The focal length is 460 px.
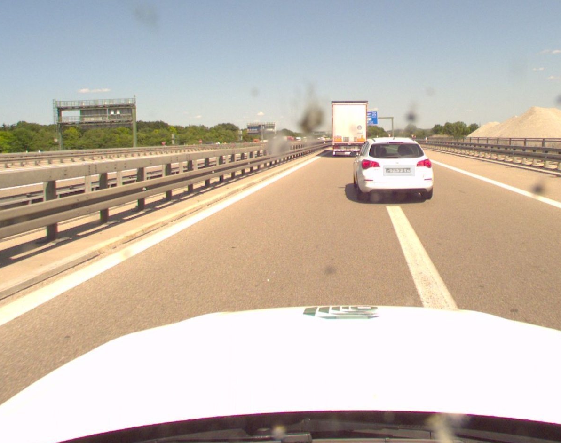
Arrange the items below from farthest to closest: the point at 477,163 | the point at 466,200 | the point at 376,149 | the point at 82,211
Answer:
the point at 477,163
the point at 466,200
the point at 376,149
the point at 82,211

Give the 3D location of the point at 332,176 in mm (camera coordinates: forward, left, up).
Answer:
(17163, -2013, 1665)

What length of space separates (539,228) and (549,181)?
7.82m

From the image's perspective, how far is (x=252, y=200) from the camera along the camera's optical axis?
1125 centimetres

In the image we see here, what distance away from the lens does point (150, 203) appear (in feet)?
35.0

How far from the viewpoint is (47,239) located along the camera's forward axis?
707 centimetres

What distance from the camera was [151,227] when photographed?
8017 mm

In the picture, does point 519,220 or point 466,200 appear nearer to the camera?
point 519,220

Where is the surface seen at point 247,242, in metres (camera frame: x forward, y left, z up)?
(7.04, 0.45, -0.28)

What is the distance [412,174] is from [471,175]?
8.27m

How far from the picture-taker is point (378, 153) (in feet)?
30.7

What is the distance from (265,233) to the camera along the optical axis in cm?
742

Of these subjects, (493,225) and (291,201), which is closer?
(493,225)

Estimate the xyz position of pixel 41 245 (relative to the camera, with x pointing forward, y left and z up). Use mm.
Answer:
(6877, 3224, -270)

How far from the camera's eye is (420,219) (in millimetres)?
8177

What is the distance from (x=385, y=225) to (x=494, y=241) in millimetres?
1893

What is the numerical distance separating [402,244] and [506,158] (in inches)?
787

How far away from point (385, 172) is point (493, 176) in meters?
8.28

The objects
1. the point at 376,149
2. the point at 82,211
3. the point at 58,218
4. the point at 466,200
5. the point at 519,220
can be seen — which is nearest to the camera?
the point at 58,218

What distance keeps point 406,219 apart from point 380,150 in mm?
1795

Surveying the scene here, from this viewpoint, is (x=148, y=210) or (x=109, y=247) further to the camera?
(x=148, y=210)

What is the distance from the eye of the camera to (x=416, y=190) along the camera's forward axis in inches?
360

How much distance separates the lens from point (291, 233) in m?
7.44
